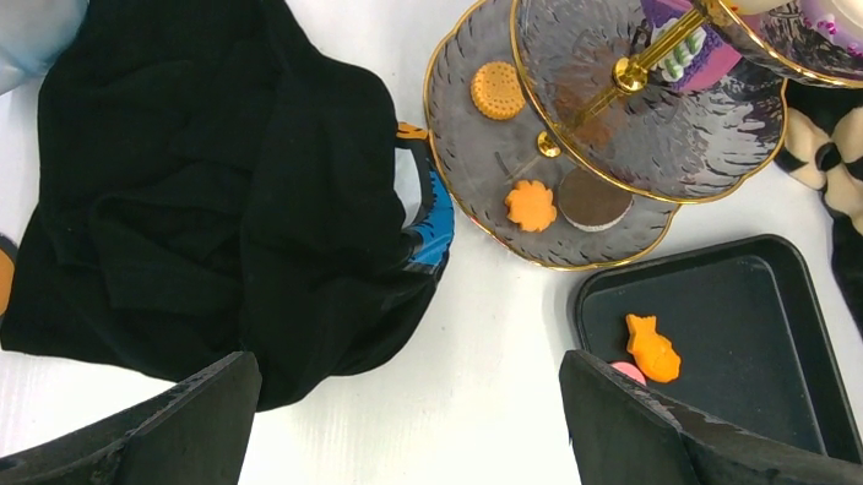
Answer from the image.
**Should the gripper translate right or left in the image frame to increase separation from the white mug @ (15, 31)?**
Right

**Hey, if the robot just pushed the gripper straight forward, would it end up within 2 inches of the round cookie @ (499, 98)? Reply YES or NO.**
NO

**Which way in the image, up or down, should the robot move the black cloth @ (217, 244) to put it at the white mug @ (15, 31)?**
Up

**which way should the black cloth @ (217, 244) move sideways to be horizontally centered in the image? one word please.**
Right

